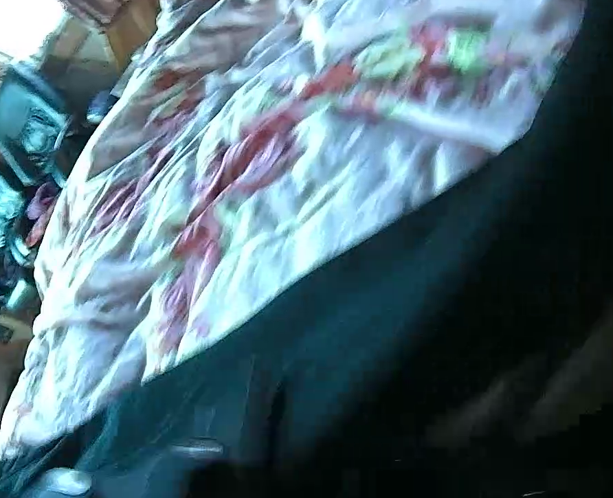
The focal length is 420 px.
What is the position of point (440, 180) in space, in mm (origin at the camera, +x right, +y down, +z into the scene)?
(65, -33, 194)

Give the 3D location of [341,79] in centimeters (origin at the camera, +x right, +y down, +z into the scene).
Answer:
(2.5, -11.8, 27.6)

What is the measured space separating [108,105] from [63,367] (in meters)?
1.607

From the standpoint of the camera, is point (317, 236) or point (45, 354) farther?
point (45, 354)

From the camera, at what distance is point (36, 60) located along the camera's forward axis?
5.212 ft

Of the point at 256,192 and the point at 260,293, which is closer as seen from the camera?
the point at 260,293

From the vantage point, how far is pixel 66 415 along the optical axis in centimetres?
32.9

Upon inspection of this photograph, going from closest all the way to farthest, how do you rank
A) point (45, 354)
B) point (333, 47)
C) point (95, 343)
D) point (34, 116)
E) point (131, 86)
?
point (333, 47)
point (95, 343)
point (45, 354)
point (131, 86)
point (34, 116)

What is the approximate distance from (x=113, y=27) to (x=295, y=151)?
5.542 ft

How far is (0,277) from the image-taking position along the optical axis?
2057 millimetres

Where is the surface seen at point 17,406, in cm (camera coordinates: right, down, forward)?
(-35.6, 19.6, 40.5)

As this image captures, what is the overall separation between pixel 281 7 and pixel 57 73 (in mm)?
1769

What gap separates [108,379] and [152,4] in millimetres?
1628

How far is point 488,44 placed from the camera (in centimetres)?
19.4

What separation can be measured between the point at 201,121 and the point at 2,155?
2.162m

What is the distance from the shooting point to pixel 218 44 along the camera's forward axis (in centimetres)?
49.7

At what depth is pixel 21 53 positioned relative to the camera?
5.058 ft

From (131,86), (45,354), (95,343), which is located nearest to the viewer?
(95,343)

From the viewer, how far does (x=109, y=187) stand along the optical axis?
0.507 meters

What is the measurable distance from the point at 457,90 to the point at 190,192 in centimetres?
25.0

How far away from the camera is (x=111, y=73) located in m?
1.693

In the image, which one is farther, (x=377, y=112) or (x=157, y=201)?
(x=157, y=201)

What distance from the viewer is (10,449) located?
35.8cm
